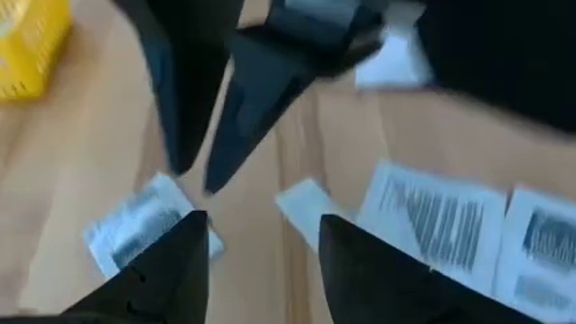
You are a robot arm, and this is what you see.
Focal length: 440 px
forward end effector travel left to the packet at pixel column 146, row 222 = 4 in
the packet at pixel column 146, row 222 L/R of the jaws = left
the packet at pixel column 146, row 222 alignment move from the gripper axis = left by 2 in and down by 2 in
